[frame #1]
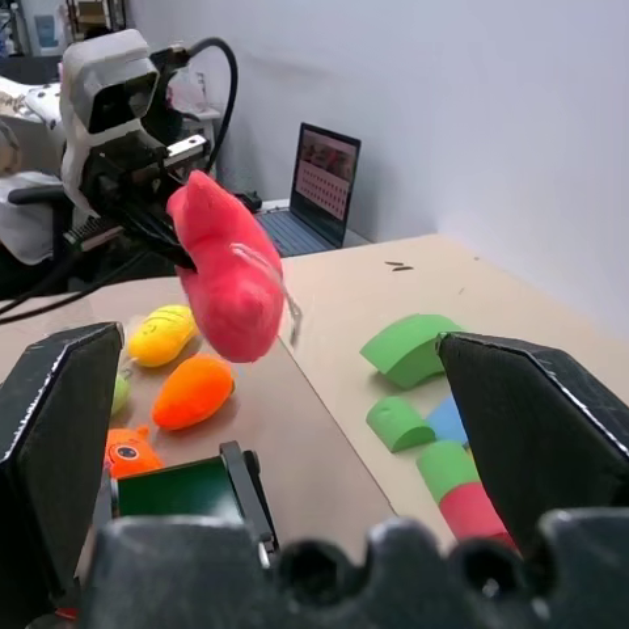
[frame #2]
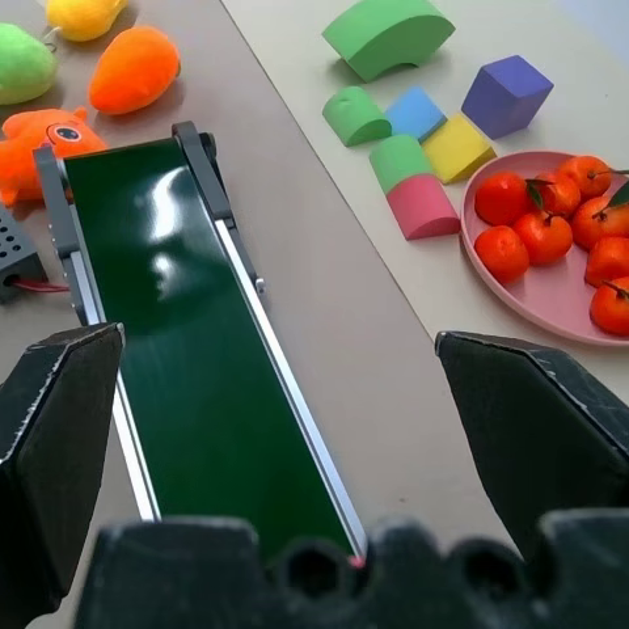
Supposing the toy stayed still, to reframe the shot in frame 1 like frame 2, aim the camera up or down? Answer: down
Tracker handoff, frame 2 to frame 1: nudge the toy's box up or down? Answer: down
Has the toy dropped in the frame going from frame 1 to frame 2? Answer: no
